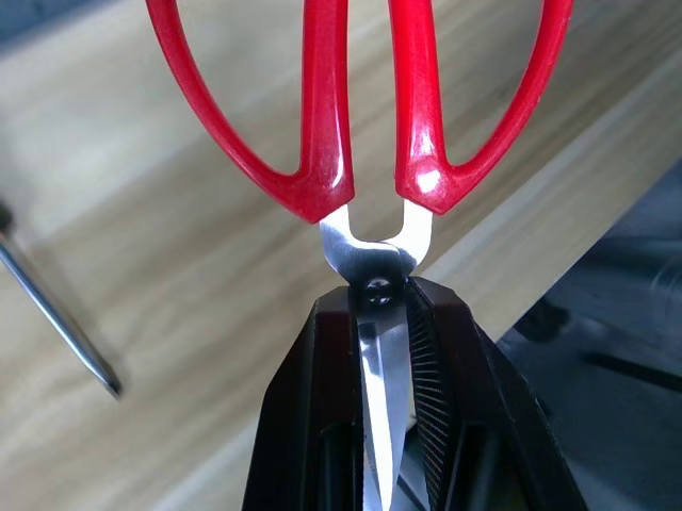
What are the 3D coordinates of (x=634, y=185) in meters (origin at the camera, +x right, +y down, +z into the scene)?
(0.178, -0.044, 0.251)

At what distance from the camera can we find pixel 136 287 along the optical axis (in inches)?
7.98

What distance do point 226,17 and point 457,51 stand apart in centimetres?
14.2

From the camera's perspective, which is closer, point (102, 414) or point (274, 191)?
point (274, 191)

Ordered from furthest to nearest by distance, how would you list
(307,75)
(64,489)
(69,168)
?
(69,168) → (64,489) → (307,75)

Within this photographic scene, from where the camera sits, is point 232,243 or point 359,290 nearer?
point 359,290

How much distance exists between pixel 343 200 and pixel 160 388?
0.494 ft

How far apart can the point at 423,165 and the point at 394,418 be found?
2.44 inches

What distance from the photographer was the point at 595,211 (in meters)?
0.244

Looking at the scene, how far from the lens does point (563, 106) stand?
0.259 m

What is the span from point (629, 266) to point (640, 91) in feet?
0.553

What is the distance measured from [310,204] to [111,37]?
22.4cm

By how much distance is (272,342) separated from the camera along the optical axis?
204mm

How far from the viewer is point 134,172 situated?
0.217 metres

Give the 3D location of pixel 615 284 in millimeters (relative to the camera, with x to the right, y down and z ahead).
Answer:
(258, 25, 390)

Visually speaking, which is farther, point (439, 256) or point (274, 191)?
point (439, 256)

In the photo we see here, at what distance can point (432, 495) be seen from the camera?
74mm

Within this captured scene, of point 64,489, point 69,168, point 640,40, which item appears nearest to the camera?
point 64,489

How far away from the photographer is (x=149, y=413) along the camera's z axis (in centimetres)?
18.9

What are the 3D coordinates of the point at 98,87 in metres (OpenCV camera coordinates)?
(-0.133, -0.094, 0.228)

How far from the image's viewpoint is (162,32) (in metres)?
0.081

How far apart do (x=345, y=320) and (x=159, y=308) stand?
150 millimetres

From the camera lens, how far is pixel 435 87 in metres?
0.085
